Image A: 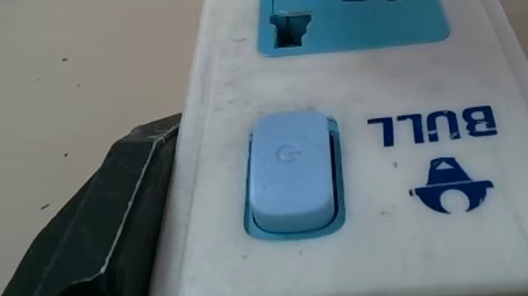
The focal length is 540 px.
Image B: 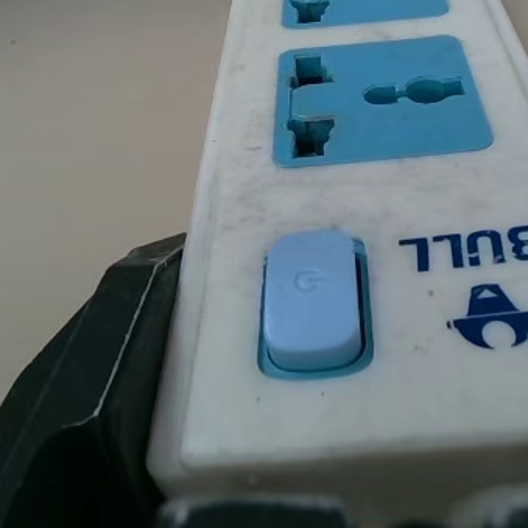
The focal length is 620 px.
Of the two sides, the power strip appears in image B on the right.
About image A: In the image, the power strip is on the right.
